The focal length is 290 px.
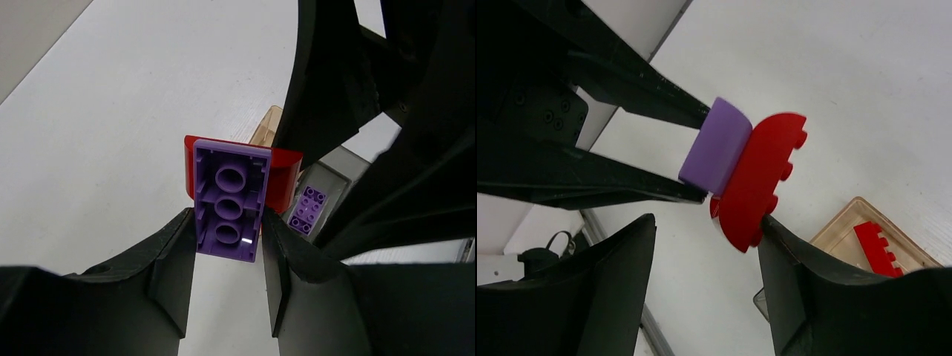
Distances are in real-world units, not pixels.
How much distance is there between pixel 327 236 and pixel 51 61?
1.692 ft

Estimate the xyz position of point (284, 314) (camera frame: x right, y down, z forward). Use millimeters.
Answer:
(11, 33, 71)

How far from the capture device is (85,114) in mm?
434

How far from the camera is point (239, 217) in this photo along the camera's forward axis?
140 millimetres

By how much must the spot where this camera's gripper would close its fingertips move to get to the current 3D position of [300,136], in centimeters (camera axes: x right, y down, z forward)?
(3.8, -4.1, 0.6)

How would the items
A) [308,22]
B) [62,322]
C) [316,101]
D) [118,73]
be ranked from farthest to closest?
[118,73]
[316,101]
[308,22]
[62,322]

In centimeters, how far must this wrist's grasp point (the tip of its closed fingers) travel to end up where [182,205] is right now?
27.0

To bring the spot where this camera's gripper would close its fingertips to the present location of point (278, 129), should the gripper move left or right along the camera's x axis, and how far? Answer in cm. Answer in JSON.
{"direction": "right", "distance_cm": 2.7}

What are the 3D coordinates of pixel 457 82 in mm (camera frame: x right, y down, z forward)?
(53, -24, 70)

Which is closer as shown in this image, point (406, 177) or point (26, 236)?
point (406, 177)

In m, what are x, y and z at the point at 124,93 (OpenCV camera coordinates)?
(-0.177, -0.136, 0.445)

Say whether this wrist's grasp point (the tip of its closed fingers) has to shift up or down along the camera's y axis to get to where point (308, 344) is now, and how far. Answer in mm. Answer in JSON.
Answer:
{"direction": "down", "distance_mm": 17}

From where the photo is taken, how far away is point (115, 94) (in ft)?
1.458

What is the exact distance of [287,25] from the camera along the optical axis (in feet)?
1.605

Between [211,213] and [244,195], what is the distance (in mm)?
23

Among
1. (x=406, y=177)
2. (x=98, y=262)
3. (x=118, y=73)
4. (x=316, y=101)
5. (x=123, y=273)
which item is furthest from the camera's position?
(x=118, y=73)

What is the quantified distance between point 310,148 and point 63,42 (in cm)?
48.6

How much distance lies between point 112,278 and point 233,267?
34.5 centimetres

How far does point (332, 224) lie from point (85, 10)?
0.555 m

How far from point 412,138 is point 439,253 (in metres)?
0.415

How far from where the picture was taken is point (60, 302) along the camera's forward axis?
0.138 feet

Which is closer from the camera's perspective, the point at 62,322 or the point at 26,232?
the point at 62,322

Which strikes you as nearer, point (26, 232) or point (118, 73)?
point (26, 232)

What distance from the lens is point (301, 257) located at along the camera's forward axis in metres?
0.082

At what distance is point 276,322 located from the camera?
88mm

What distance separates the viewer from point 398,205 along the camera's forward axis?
10.8 cm

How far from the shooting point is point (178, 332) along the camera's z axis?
10.1 cm
